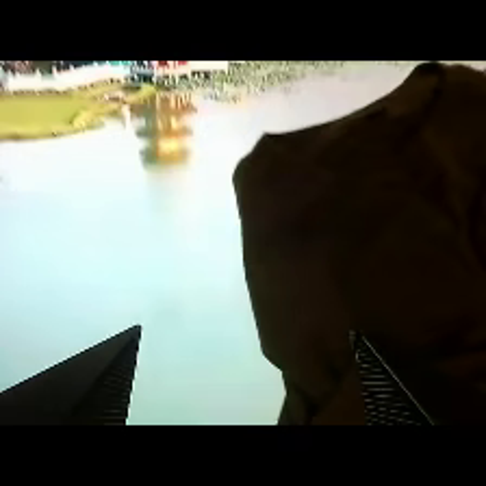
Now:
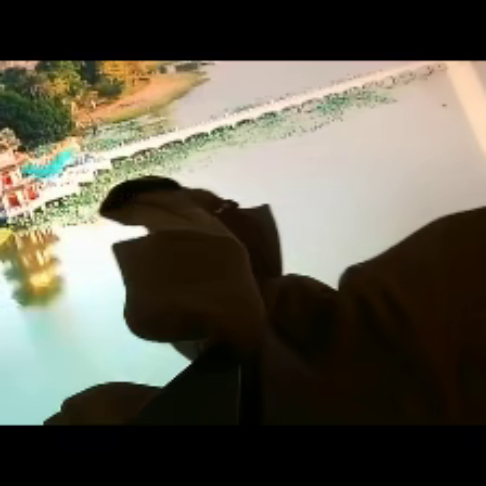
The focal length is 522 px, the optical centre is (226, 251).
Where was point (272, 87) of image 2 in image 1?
out of view
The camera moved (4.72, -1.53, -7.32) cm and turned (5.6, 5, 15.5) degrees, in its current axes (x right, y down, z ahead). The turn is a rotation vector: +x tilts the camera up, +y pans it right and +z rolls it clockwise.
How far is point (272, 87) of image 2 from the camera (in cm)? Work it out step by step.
In image 1: out of view, so can't triangulate
Estimated depth ~ 52.3 cm
